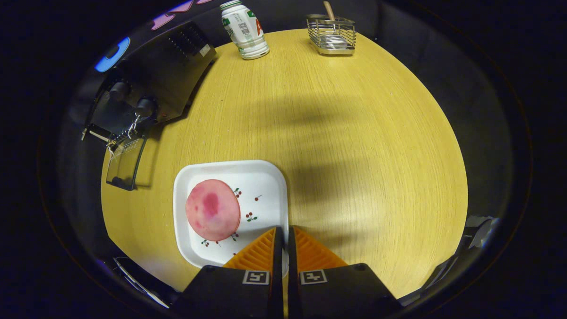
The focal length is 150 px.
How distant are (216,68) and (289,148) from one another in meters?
0.291

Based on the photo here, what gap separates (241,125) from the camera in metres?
0.203

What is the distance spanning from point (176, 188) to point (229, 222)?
0.095m

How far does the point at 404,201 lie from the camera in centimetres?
13.8

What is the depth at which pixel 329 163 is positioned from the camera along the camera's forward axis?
0.168 metres

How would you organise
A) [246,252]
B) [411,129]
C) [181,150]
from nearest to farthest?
[246,252], [411,129], [181,150]

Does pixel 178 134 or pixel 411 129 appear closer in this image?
pixel 411 129

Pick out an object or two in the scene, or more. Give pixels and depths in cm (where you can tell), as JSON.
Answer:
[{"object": "white square plate", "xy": [264, 180], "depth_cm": 17.3}, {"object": "black toaster oven", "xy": [170, 76]}, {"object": "food", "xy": [212, 209], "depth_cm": 16.9}, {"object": "wooden handle", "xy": [329, 11]}, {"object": "white bottle", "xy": [244, 29]}, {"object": "wire basket", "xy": [331, 35]}]

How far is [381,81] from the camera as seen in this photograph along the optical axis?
0.188 meters

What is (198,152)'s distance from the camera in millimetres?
204

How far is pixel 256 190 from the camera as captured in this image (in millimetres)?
171

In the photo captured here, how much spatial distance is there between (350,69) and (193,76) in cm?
28.8

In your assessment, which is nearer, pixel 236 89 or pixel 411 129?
pixel 411 129

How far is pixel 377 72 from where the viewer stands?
194mm

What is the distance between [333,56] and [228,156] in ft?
0.906

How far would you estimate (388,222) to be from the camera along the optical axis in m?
0.136

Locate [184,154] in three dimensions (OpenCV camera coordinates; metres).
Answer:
(-0.157, -0.012, 0.210)

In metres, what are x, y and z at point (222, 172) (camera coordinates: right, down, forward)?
(-0.077, 0.019, 0.184)
